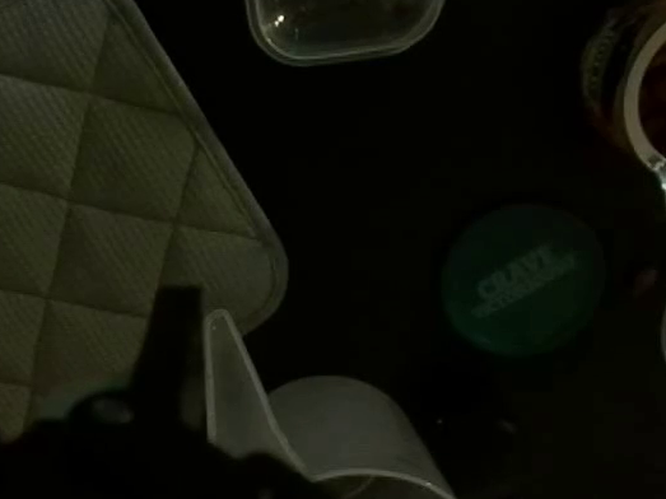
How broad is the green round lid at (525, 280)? 9 centimetres
